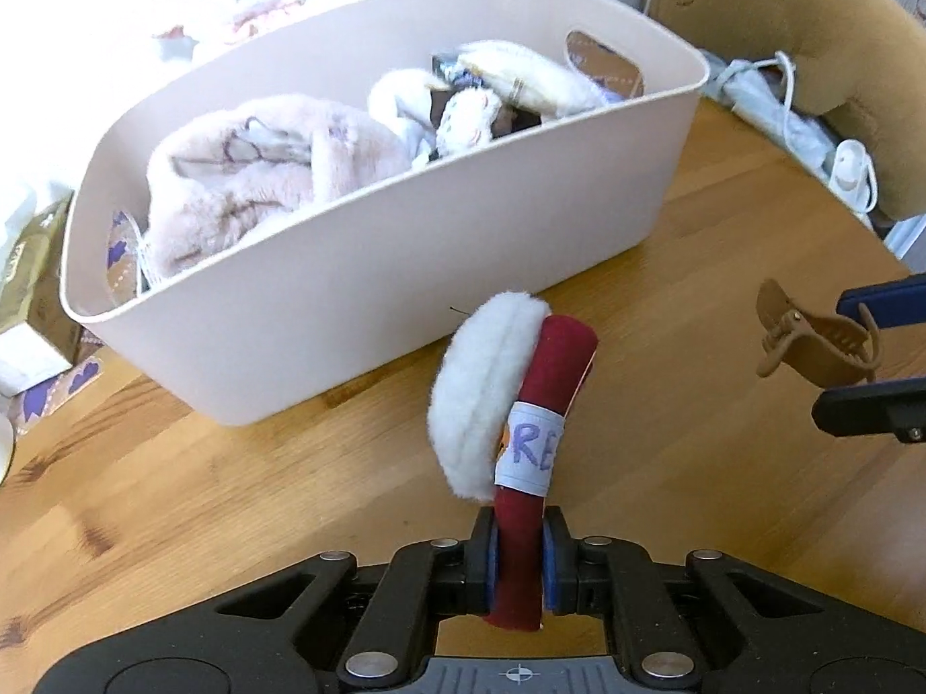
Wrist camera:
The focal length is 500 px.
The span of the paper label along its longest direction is 2.2 cm.
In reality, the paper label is 1.4 cm wide.
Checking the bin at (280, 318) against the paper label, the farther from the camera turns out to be the bin.
